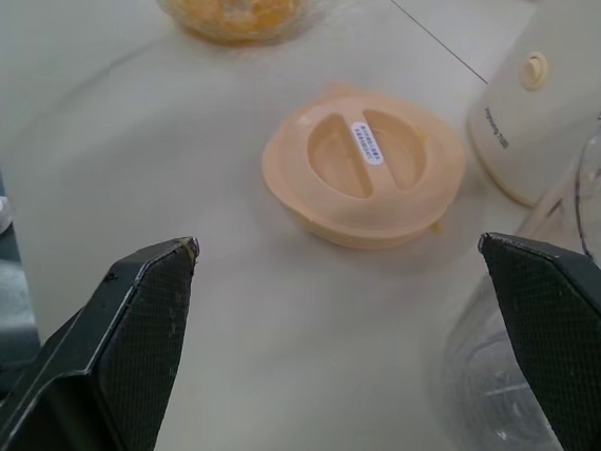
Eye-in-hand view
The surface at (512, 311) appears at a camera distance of 87 millimetres.
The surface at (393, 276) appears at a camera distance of 259 millimetres.
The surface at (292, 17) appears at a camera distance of 387 millimetres.
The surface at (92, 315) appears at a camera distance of 66 millimetres.
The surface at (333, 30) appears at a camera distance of 394 millimetres.
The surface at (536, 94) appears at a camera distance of 248 millimetres.
